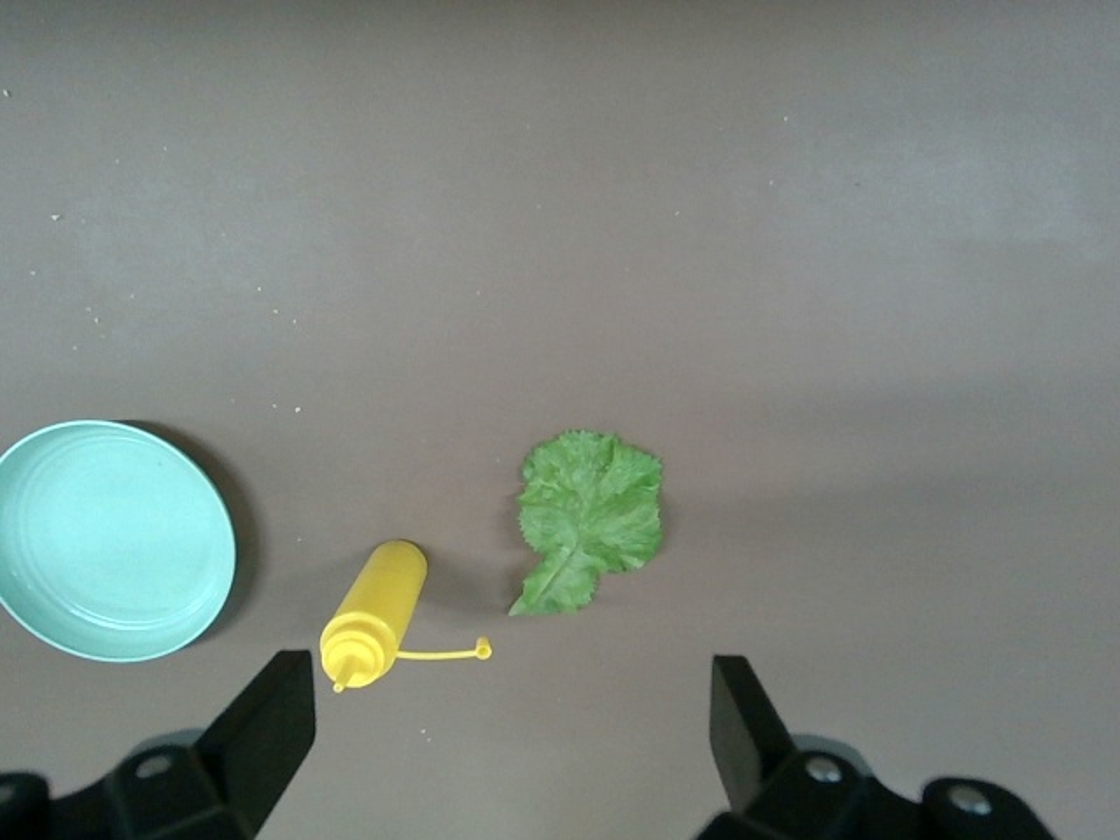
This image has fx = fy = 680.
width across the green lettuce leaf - 11.0 centimeters.
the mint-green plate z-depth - 54.7 centimeters.
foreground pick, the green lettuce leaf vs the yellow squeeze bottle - The yellow squeeze bottle.
